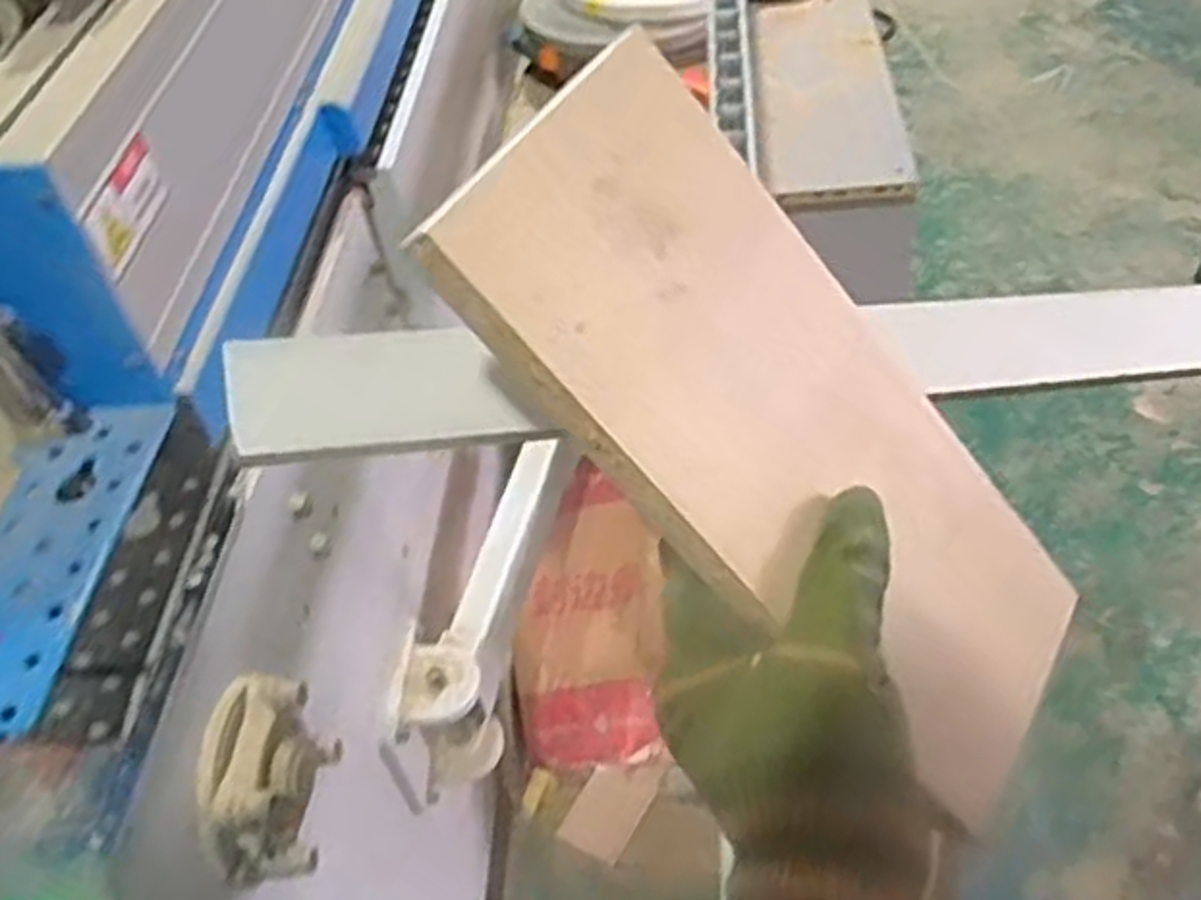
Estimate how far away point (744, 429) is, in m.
0.377
